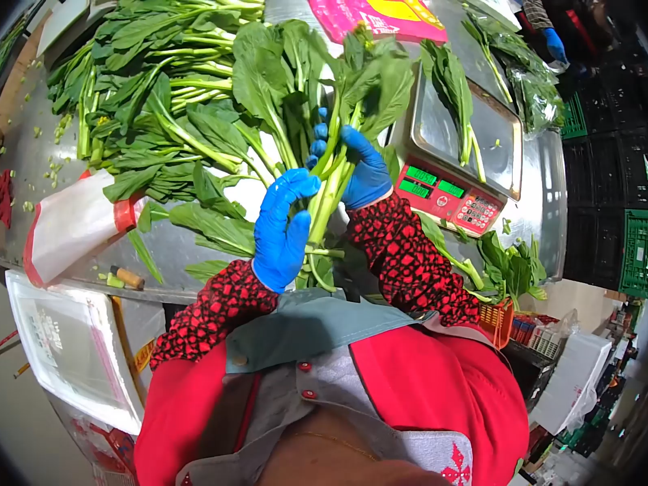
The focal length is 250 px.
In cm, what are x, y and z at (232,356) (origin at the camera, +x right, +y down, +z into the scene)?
(-9.0, 11.3, 21.7)

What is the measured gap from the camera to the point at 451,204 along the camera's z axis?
0.465 meters

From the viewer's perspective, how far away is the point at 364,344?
0.718 feet

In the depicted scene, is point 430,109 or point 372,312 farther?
point 430,109

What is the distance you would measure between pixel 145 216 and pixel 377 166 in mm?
433

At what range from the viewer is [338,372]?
0.202 metres

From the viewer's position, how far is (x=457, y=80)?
33.8cm

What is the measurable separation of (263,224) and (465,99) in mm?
424

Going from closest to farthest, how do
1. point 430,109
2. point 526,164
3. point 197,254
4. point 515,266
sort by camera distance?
point 430,109, point 197,254, point 515,266, point 526,164

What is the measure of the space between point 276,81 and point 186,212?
0.932 ft

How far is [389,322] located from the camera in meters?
0.235

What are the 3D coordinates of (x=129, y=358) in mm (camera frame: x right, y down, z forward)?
(-484, 293, 427)

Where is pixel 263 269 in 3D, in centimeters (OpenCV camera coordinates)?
(-7.1, 3.1, 28.5)

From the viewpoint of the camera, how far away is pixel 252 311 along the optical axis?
29.4 cm

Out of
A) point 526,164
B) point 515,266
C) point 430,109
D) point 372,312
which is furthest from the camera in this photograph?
point 526,164

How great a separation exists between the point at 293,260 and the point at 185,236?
277 millimetres

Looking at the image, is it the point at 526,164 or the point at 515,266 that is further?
the point at 526,164

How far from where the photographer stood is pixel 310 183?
27.6 centimetres

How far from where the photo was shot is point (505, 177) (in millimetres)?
421

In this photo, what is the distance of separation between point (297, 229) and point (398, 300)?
0.193 m

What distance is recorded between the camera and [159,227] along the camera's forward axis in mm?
410

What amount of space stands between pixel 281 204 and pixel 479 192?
1.357 feet

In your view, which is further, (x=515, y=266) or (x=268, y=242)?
(x=515, y=266)
